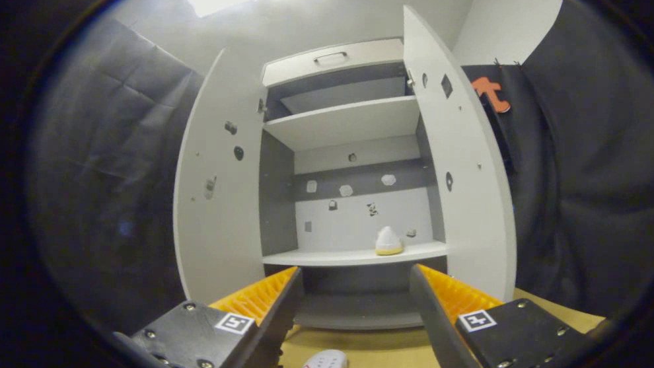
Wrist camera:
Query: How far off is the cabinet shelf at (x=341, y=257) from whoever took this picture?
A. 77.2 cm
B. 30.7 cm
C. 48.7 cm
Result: C
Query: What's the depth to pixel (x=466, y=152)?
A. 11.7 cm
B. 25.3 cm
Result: B
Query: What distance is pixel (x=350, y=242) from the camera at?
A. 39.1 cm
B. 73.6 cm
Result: B
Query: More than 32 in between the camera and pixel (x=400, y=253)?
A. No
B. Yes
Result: A
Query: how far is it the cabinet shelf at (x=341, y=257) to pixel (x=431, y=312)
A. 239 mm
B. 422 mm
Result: B
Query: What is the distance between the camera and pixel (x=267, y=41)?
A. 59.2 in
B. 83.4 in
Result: A
